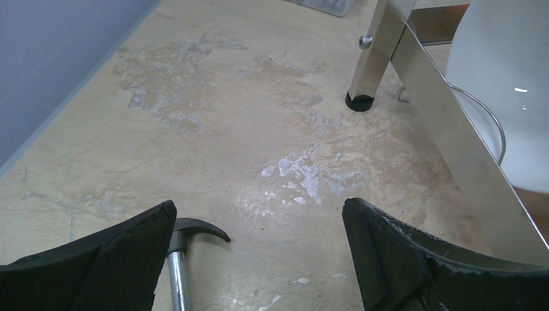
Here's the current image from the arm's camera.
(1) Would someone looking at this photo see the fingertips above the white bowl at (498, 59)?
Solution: no
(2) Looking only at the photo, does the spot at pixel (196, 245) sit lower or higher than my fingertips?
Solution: lower
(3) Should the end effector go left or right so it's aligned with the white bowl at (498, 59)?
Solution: right
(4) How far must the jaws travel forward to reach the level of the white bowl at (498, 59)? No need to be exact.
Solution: 8 centimeters
